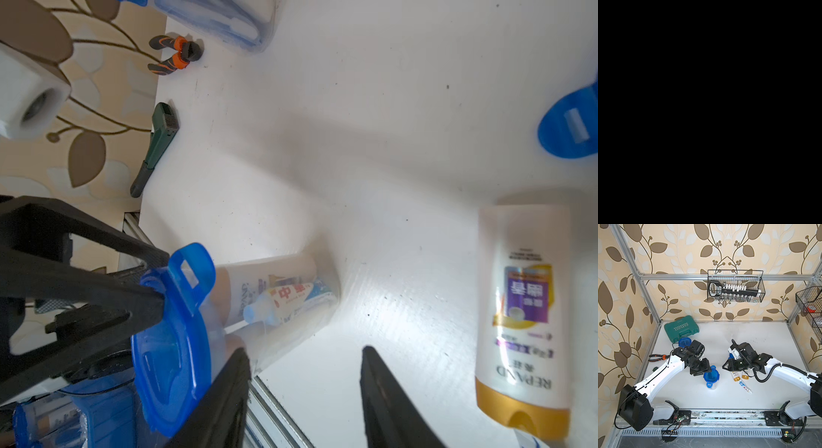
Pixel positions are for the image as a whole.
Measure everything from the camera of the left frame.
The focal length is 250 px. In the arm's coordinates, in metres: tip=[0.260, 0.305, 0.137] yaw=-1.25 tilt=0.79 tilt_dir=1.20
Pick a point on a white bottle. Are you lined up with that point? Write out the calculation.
White bottle: at (268, 282)
Spot straight below the gripper: (402, 290)
Offset right in the image ≈ -0.075 m
Offset up in the image ≈ 0.007 m
Image right, in the arm's axes = (cos(yaw), sin(yaw)) = (cos(-1.25), sin(-1.25)) = (0.315, -0.949)
Image up, in the arm's axes = (-sin(yaw), cos(yaw)) = (0.949, 0.315)
Move = offset right × image right + offset up × image up = -0.075 × (0.315, -0.949) + 0.007 × (0.949, 0.315) = (-0.017, 0.073) m
New position = tip + move = (0.260, 0.305) + (-0.017, 0.073) = (0.243, 0.378) m
Distance to move = √((-0.017)² + 0.073²) = 0.075 m
Lined up (within 0.02 m)? 0.075 ≥ 0.02, so no
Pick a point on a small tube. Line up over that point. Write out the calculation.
Small tube: at (287, 303)
Spot straight below the gripper: (402, 290)
Offset right in the image ≈ -0.064 m
Offset up in the image ≈ -0.007 m
Image right, in the arm's axes = (cos(yaw), sin(yaw)) = (cos(-1.25), sin(-1.25)) = (0.315, -0.949)
Image up, in the arm's axes = (-sin(yaw), cos(yaw)) = (0.949, 0.315)
Move = offset right × image right + offset up × image up = -0.064 × (0.315, -0.949) + (-0.007) × (0.949, 0.315) = (-0.027, 0.059) m
New position = tip + move = (0.260, 0.305) + (-0.027, 0.059) = (0.233, 0.364) m
Distance to move = √((-0.027)² + 0.059²) = 0.065 m
Lined up before the move (within 0.02 m)? 0.065 ≥ 0.02, so no
